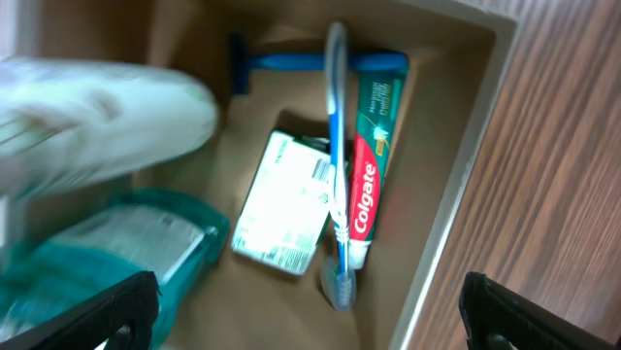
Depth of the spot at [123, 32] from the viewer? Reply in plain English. Somewhere near 0.174m.
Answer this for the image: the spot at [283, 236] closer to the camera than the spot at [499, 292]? no
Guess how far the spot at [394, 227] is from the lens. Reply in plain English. Somewhere near 0.192m.
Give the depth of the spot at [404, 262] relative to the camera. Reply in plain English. About 0.160m.
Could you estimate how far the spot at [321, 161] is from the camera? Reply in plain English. Roughly 0.199m from the viewpoint.
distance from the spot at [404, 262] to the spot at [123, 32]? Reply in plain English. That's roughly 0.196m.
